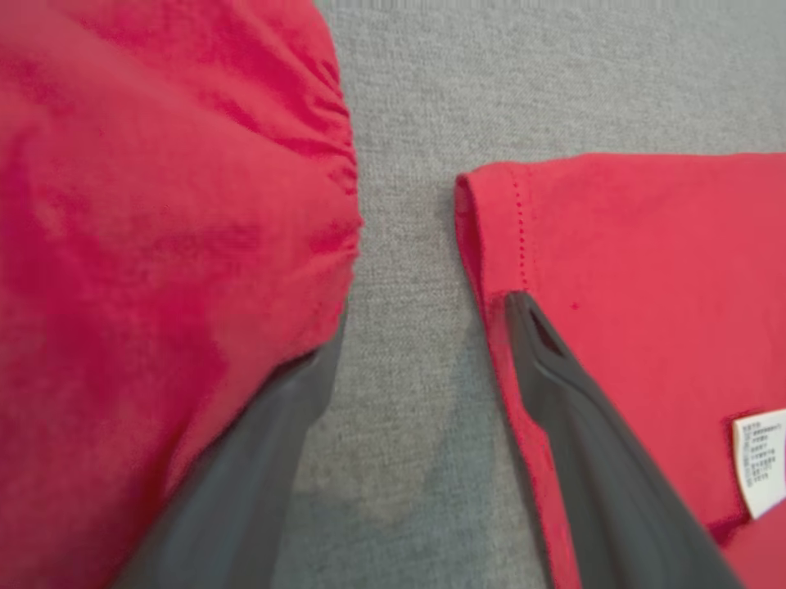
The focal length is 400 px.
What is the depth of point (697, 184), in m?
0.14
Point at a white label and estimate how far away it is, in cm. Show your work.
Pixel: (761, 430)
Edge pixels: (761, 414), (761, 514)
Span in the image = 514 - 414 = 100 px
True span ≈ 3.1 cm
Distance = focal length * true span / span in the image = 400 * 3.1 / 100 = 12.4 cm
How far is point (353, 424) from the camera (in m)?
0.09
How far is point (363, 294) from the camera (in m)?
0.09
